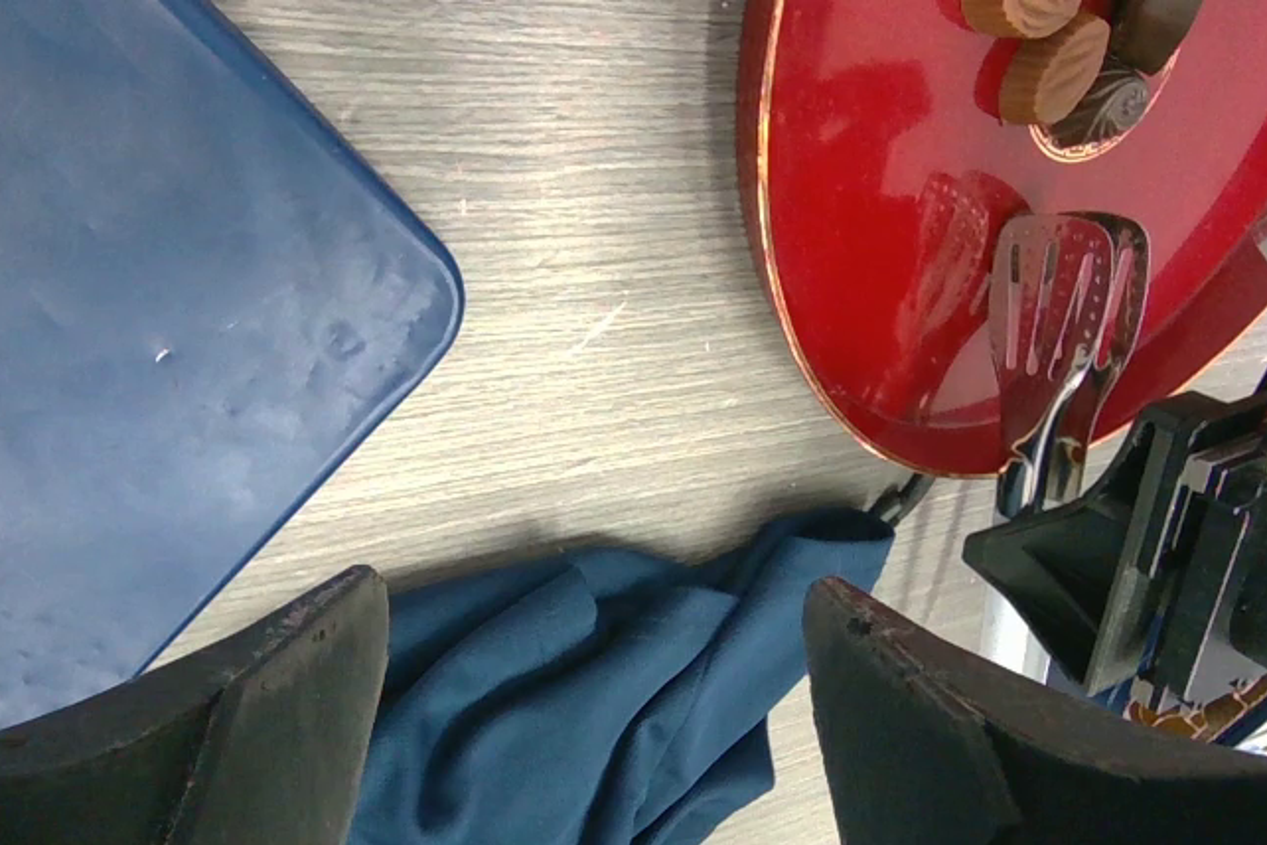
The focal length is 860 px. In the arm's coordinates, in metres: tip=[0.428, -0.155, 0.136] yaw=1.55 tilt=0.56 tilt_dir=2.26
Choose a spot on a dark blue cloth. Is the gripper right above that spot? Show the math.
Dark blue cloth: pixel (596, 666)
Going straight down, the gripper lands at: (428, 369)
Error right in the picture: about 0.041 m
Error up in the picture: about -0.106 m
Picture right, in the arm's axes = (cos(yaw), sin(yaw)) = (cos(1.55), sin(1.55)) = (0.021, 1.000)
Picture up, in the arm's axes = (-sin(yaw), cos(yaw)) = (-1.000, 0.021)
Move = error right * picture right + error up * picture up = 0.041 * (0.021, 1.000) + (-0.106) * (-1.000, 0.021) = (0.107, 0.039) m
Goal = tip + move = (0.428, -0.155) + (0.107, 0.039) = (0.535, -0.116) m
Distance to move = sqrt(0.107^2 + 0.039^2) = 0.114 m
Lined up (within 0.02 m)? 0.114 >= 0.02, so no
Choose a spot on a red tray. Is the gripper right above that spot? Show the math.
Red tray: pixel (887, 172)
Going straight down, the gripper lands at: (428, 369)
Error right in the picture: about 0.155 m
Error up in the picture: about 0.040 m
Picture right, in the arm's axes = (cos(yaw), sin(yaw)) = (cos(1.55), sin(1.55)) = (0.021, 1.000)
Picture up, in the arm's axes = (-sin(yaw), cos(yaw)) = (-1.000, 0.021)
Move = error right * picture right + error up * picture up = 0.155 * (0.021, 1.000) + 0.040 * (-1.000, 0.021) = (-0.037, 0.156) m
Goal = tip + move = (0.428, -0.155) + (-0.037, 0.156) = (0.391, 0.001) m
Distance to move = sqrt((-0.037)^2 + 0.156^2) = 0.160 m
Lined up (within 0.02 m)? 0.160 >= 0.02, so no
